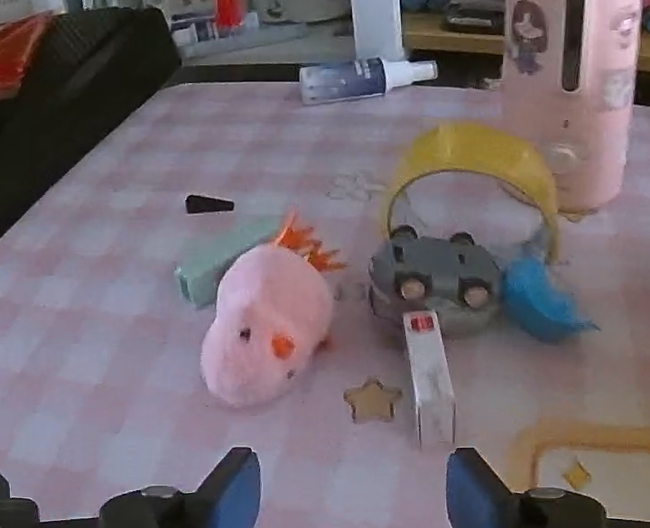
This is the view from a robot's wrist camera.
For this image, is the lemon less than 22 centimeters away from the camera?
No lemon in view, so I can't say.

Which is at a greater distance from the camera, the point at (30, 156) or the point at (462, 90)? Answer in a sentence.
The point at (462, 90) sits farther back.

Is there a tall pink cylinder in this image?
yes

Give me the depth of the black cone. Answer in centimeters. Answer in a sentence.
It's about 45.0 centimeters away.

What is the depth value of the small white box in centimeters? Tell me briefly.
Estimated at 27.3 centimeters.

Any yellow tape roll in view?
yes

